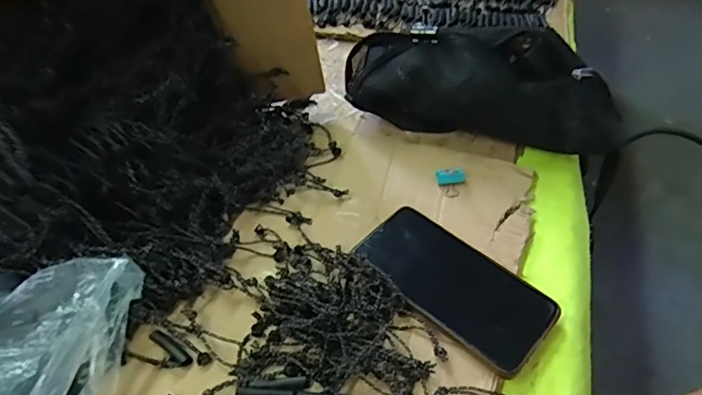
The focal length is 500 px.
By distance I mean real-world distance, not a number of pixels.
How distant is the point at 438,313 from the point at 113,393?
8.85 inches

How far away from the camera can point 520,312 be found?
0.370 m

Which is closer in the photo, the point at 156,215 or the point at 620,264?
the point at 156,215

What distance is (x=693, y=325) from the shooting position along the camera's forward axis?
45.00 inches

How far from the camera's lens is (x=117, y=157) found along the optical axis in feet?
1.382

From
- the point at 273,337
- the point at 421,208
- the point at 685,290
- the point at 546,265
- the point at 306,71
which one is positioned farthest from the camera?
the point at 685,290

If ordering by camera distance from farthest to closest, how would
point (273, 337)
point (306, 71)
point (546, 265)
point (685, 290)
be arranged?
1. point (685, 290)
2. point (306, 71)
3. point (546, 265)
4. point (273, 337)

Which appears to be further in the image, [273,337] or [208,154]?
[208,154]

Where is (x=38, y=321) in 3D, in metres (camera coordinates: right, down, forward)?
(-0.194, 0.079, 0.355)

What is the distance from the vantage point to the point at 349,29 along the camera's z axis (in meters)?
0.663

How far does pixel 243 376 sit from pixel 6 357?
13.6 centimetres

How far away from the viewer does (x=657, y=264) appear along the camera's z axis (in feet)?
4.160

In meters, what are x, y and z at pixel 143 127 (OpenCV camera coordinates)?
(-0.158, -0.055, 0.427)

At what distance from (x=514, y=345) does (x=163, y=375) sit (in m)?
0.248

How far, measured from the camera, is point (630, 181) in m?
1.394

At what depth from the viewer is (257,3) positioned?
484 mm

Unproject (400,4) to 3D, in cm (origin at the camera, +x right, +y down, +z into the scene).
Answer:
(7.3, -27.0, 70.5)

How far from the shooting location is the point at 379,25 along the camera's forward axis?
0.662 meters

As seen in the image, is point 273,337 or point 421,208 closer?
point 273,337

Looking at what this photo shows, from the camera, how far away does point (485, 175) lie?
0.479 meters

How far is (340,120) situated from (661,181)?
1.263m

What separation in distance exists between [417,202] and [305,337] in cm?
16.3

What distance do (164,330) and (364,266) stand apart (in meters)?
0.151
